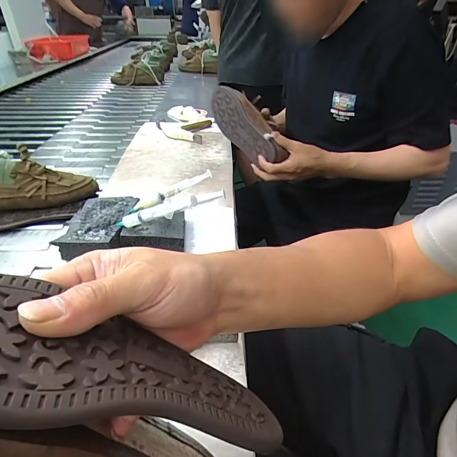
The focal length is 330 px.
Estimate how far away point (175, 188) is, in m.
0.514
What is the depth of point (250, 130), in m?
0.697
